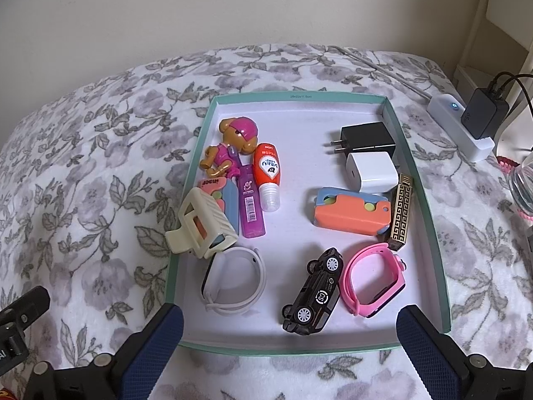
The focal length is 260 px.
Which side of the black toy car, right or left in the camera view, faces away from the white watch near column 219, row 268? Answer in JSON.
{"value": "right"}

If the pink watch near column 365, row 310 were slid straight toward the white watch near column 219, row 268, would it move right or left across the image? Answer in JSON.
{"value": "left"}

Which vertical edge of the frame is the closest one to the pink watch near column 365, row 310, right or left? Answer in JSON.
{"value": "right"}

